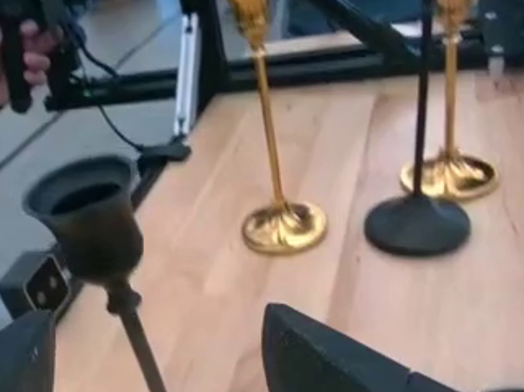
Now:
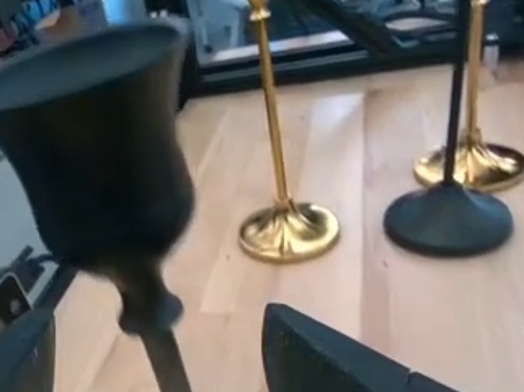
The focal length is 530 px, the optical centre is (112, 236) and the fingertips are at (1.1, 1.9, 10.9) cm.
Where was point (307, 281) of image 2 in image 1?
[292, 272]
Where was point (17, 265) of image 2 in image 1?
[55, 249]
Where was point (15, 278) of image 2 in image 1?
[54, 259]
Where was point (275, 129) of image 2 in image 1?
[271, 141]
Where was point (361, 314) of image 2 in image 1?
[331, 301]
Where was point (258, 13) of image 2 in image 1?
[257, 51]
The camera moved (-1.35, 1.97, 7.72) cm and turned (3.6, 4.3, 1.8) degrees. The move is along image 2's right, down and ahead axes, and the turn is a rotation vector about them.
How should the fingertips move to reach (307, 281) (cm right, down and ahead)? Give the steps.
In image 1: (292, 272)
Lens distortion: small
Corrected for the turn = (292, 272) rotated by (-3.6, -4.3, -1.8) degrees = (251, 299)
Disparity in x = 251 - 307 = -56 px
Pixels from centre = 251 - 112 = 139 px
Depth = (focal length · move right - pixels from centre · move ahead) / disparity = (530 · (-1.35) - 139 · 7.72) / (-56) = (-715.5 - 1073.08) / (-56) = -1788.58 / (-56) = 31.9 cm
Right of the camera ≈ 11.9 cm
Down from the camera ≈ 2.8 cm
Offset = (right, down, depth) - fingertips = (11.9, 2.8, 31.9) - (1.1, 1.9, 10.9) = (10.8, 0.9, 21.0) cm
Is that point where the fingertips would close? no
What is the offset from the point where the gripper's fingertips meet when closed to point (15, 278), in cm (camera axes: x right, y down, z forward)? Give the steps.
In image 1: (54, 259)
Lens distortion: small
Corrected for the turn = (54, 259) rotated by (-3.6, -4.3, -1.8) degrees = (14, 295)
Disparity in y = 295 - 278 = 17 px
Pixels from centre = 295 - 236 = 59 px
Depth = (focal length · move down - pixels from centre · move ahead) / disparity = (530 · 1.97 - 59 · 7.72) / 17 = (1044.1 - 455.48) / 17 = 588.62 / 17 = 34.6 cm
Right of the camera = (x - centre x) · depth / focal length = (15 - 112) · 34.6 / 530 = -6.3 cm
Down from the camera = (y - centre y) · depth / focal length = (278 - 236) · 34.6 / 530 = 2.7 cm
Offset = (right, down, depth) - fingertips = (-6.3, 2.7, 34.6) - (1.1, 1.9, 10.9) = (-7.4, 0.8, 23.7) cm
Is that point where the fingertips would close? no
